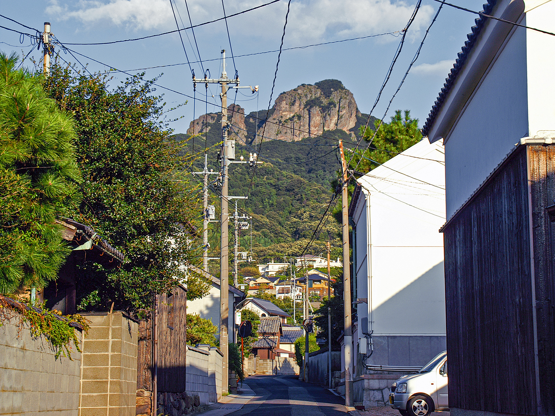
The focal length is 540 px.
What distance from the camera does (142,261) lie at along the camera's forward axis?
35.5ft

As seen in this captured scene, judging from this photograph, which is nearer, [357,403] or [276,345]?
[357,403]

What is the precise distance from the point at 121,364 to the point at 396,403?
22.8 feet

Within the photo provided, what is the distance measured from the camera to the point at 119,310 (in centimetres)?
1116

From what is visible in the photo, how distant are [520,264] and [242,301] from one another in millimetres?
30315

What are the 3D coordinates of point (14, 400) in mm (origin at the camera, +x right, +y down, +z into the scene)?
(-2937, 2154, 6008)

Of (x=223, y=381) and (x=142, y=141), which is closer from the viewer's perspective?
(x=142, y=141)

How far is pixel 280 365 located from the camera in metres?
60.4

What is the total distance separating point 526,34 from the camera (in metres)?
7.24

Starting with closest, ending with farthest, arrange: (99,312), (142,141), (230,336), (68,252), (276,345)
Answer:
(68,252)
(99,312)
(142,141)
(230,336)
(276,345)

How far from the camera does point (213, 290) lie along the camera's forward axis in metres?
29.1

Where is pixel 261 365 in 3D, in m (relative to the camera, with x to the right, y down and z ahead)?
(-1.78, 16.99, 57.91)

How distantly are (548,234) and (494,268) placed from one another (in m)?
1.67

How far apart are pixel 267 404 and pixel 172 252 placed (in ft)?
30.1

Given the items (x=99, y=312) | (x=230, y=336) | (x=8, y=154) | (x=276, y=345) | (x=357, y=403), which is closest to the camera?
(x=8, y=154)

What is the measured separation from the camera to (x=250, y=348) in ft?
165

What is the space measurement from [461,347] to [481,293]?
6.74ft

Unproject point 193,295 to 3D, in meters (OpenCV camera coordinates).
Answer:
(-2.77, 2.90, 17.80)

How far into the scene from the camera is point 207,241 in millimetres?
29828

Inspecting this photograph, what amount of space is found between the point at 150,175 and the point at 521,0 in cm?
732

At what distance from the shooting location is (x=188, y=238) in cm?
1190

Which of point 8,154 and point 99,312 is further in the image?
point 99,312

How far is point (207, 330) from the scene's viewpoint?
24250 millimetres
